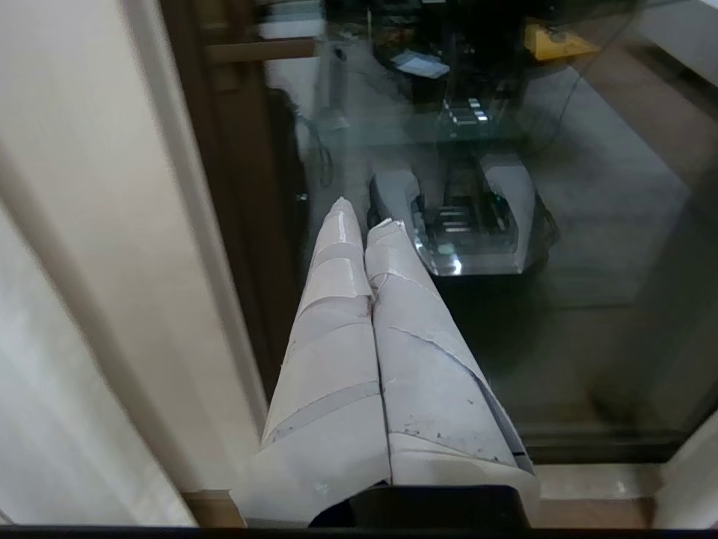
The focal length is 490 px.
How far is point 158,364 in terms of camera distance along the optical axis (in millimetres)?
799

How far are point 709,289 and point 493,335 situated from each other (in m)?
0.359

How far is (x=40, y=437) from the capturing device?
636mm

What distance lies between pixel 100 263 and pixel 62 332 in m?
0.118

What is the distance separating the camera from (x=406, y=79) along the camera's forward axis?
0.610m

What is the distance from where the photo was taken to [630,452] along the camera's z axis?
1210mm

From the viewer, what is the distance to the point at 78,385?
0.599 metres

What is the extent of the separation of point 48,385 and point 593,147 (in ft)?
2.519

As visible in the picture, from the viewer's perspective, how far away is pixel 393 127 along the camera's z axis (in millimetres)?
651

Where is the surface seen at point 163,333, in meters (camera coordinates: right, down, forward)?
(-0.309, 0.102, 0.745)

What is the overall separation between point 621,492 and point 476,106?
3.271ft

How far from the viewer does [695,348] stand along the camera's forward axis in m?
0.977

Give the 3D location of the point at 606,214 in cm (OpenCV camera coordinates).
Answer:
(36.6, -8.1, 75.5)

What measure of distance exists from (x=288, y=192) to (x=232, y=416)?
0.475 m

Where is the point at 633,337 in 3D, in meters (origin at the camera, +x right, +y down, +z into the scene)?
(0.515, 0.129, 0.955)

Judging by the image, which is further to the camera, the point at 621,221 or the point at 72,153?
the point at 621,221

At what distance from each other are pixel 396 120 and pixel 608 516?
1.013m

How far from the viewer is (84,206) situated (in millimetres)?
582

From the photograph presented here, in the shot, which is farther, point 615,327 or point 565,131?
point 615,327

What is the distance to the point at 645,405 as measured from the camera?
3.656 feet
